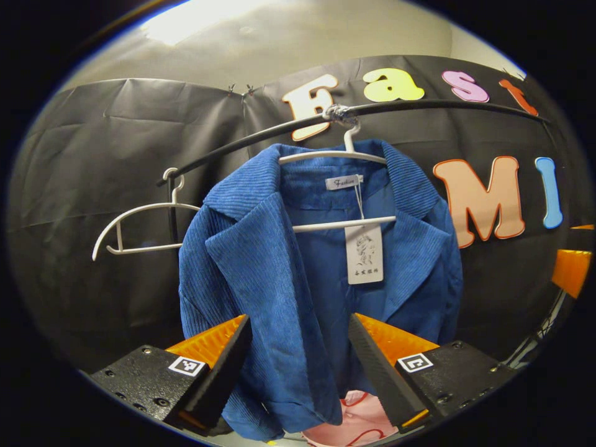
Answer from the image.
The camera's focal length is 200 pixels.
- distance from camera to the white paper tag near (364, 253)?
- The white paper tag near (364, 253) appears at a camera distance of 23.2 cm.
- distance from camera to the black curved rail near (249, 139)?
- The black curved rail near (249, 139) appears at a camera distance of 28.3 cm.
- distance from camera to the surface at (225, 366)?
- The surface at (225, 366) appears at a camera distance of 7.1 cm.
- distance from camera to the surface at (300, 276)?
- The surface at (300, 276) appears at a camera distance of 15.0 cm.
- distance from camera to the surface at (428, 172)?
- The surface at (428, 172) appears at a camera distance of 47.5 cm.
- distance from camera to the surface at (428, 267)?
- The surface at (428, 267) appears at a camera distance of 17.8 cm.
